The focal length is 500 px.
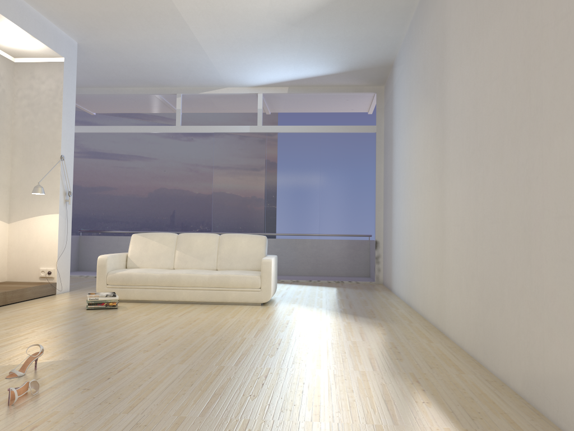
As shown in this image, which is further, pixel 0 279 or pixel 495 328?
pixel 0 279

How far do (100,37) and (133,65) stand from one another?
118 centimetres

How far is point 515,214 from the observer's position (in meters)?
2.77

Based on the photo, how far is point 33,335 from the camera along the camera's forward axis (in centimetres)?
406

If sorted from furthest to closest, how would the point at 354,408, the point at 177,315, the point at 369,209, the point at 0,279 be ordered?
the point at 369,209, the point at 0,279, the point at 177,315, the point at 354,408

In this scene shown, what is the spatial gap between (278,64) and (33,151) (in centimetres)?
387

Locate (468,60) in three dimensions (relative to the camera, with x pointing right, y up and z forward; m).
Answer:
(1.36, 1.16, 3.71)

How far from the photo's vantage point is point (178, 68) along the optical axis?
826cm

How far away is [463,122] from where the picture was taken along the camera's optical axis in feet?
12.6

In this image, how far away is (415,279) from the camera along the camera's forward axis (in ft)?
19.0

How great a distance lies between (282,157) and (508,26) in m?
6.41

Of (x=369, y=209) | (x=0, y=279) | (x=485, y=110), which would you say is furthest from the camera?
(x=369, y=209)

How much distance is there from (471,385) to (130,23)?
5.94 meters

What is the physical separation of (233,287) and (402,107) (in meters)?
3.39

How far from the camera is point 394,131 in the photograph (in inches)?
299

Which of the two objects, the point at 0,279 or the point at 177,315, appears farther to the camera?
the point at 0,279

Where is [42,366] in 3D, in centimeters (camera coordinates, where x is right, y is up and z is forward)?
(-153, -95, 312)

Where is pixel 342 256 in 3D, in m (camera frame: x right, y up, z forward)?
(1.00, -0.74, 9.02)

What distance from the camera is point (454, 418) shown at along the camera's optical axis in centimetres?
233

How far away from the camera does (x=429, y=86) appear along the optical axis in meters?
5.10

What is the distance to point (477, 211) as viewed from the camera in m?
3.47

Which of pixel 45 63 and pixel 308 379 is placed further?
pixel 45 63

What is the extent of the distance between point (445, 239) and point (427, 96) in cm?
168
